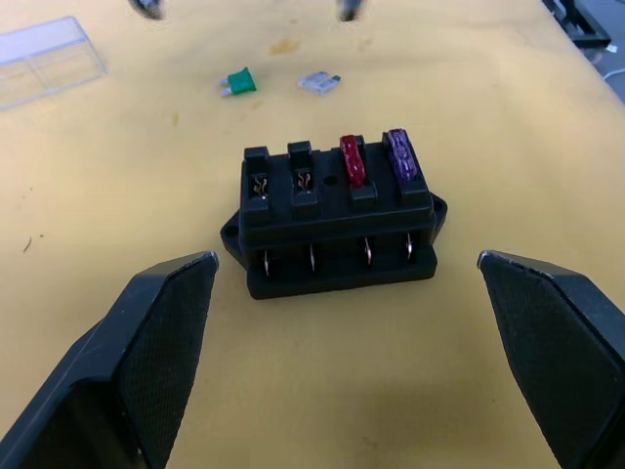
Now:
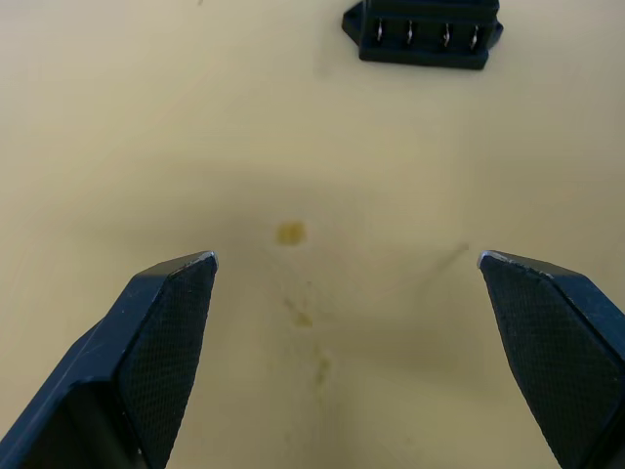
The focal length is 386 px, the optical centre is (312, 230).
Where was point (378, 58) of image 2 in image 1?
[277, 294]
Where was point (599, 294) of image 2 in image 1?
on the gripper
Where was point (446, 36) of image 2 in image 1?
[368, 252]
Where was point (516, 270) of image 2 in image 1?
on the gripper
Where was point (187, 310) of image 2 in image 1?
on the gripper
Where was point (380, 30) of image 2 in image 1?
[266, 265]
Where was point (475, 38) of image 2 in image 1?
[409, 247]
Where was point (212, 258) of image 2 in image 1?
on the gripper
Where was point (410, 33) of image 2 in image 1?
[312, 259]
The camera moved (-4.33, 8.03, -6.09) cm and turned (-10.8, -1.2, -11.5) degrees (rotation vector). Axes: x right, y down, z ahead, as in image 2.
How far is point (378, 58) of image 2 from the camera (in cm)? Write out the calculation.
Same point in image 1: (277, 294)
Lens distortion: small
Without the rotation = (277, 294) rotated by (10.8, 1.2, 11.5) degrees = (281, 214)
Disparity in y = 214 - 58 = 156 px
Pixels from centre = 214 - 230 = -16 px
Depth = (focal length * move down - pixels from centre * move ahead) / disparity = (386 * 8.03 - (-16) * (-6.09)) / 156 = (3099.58 - 97.44) / 156 = 3002.14 / 156 = 19.2 cm
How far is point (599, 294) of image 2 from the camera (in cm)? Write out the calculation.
Same point in image 1: it moves with the camera, so can't triangulate
Depth by eye ~ 7.0 cm
